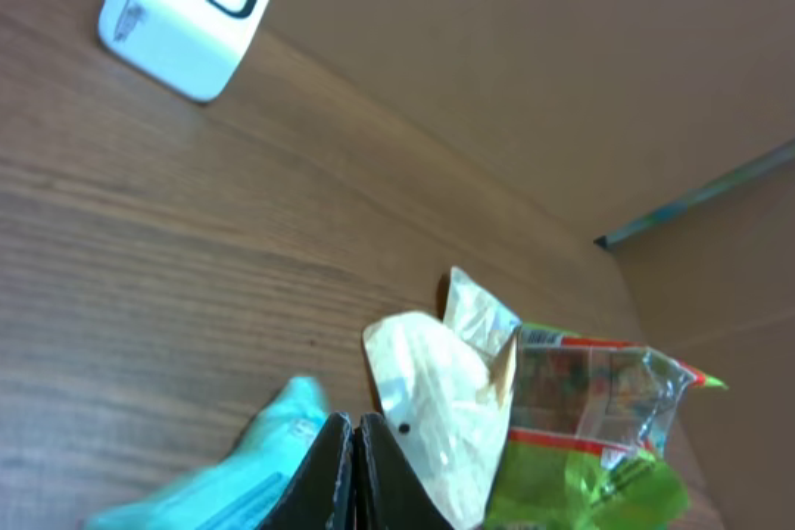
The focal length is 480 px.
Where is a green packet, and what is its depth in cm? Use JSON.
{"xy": [574, 483], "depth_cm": 29.5}
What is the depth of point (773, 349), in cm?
62.0
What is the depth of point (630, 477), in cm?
28.5
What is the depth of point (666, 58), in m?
0.514
